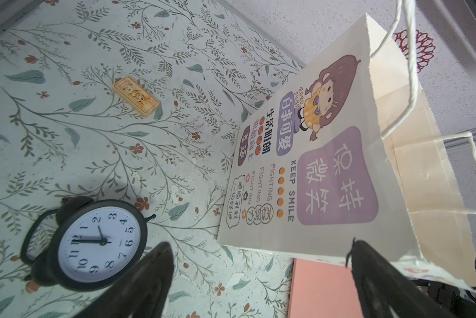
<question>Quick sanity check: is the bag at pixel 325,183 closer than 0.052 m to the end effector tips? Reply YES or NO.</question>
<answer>NO</answer>
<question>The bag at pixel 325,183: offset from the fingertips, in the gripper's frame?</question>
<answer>right: 5.6 cm; down: 2.4 cm; forward: 7.8 cm</answer>
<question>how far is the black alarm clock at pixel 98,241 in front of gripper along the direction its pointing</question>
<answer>about 8.9 cm</answer>
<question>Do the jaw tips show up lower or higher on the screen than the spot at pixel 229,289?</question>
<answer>higher</answer>
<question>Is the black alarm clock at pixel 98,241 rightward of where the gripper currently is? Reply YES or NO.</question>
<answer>NO</answer>
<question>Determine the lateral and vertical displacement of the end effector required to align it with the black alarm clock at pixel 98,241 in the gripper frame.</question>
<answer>left: 18.2 cm; down: 10.5 cm</answer>
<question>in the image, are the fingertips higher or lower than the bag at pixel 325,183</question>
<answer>lower</answer>
